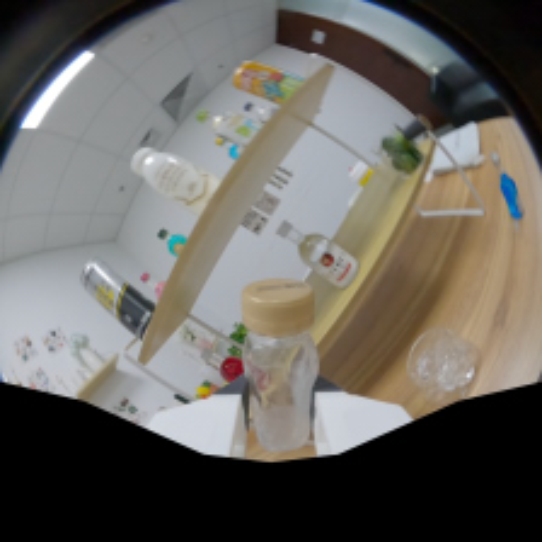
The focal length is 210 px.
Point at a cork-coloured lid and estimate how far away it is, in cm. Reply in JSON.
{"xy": [272, 308], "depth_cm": 8.2}
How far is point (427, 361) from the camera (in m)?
0.169
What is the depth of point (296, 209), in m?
1.975
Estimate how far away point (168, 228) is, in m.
2.011
